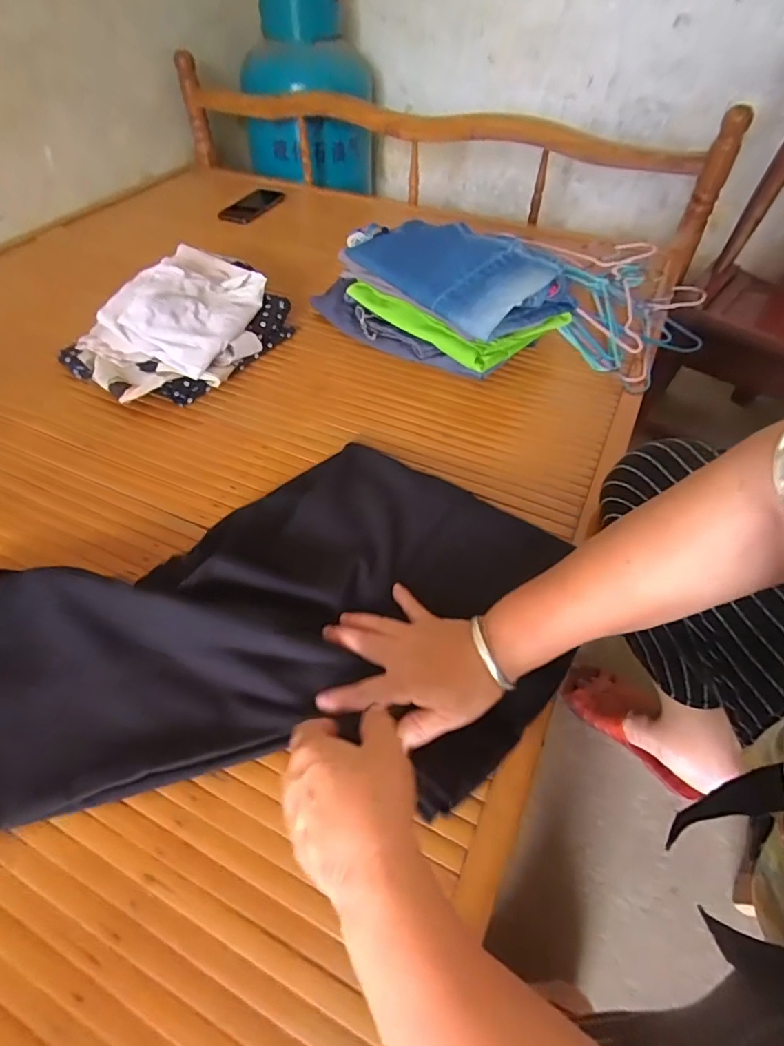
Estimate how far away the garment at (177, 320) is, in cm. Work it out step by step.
Edge pixels: (121, 288), (246, 333)
True size: about 18.0 cm
Size in pixels = sqrt((246 - 121)^2 + (333 - 288)^2) = 133 px
Focal length: about 520 px
Depth = focal length * true size / size in pixels = 520 * 18.0 / 133 = 70.4 cm
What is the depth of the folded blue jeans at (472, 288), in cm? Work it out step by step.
Edge pixels: (360, 230), (544, 321)
True size: about 28.7 cm
Size in pixels = sqrt((544 - 360)^2 + (321 - 230)^2) = 205 px
Depth = focal length * true size / size in pixels = 520 * 28.7 / 205 = 72.8 cm
